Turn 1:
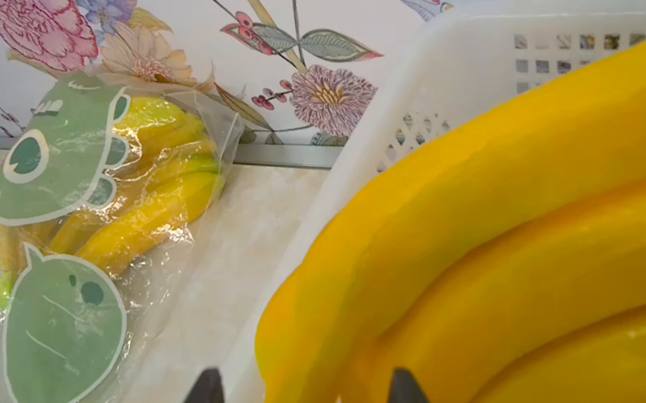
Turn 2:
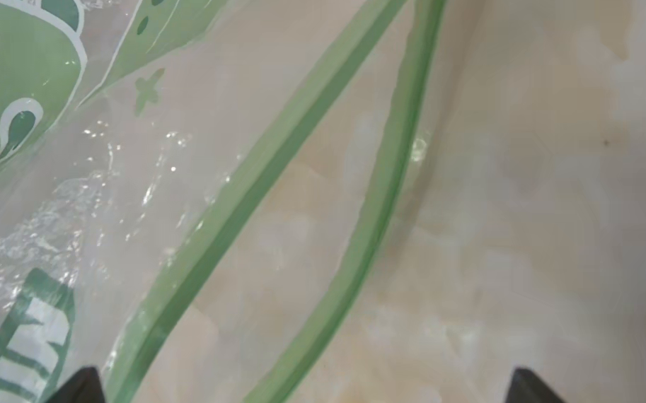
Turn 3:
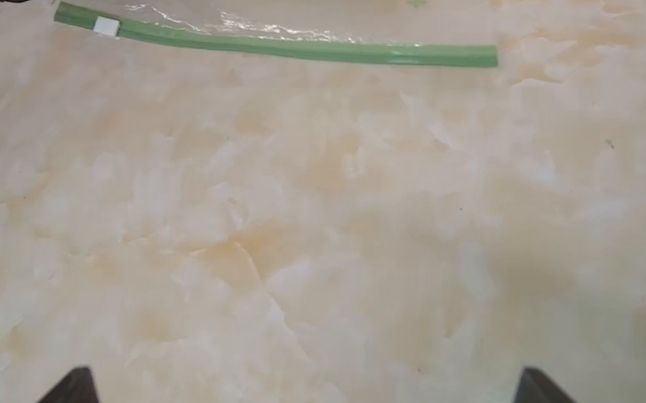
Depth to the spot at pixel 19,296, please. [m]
0.28
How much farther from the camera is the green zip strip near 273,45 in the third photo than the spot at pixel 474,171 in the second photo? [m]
0.18
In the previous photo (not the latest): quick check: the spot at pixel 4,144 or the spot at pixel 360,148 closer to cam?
spot at pixel 360,148
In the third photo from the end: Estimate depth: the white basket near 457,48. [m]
0.26
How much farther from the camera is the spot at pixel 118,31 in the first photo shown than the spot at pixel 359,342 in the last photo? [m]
0.17
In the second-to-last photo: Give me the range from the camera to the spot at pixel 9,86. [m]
0.25
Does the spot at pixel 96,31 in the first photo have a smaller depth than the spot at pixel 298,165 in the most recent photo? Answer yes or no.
No
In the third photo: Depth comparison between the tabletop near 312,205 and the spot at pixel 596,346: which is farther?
tabletop near 312,205
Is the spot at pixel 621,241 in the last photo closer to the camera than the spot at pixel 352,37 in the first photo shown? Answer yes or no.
Yes
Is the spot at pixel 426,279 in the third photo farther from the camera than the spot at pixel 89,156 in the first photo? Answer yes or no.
No
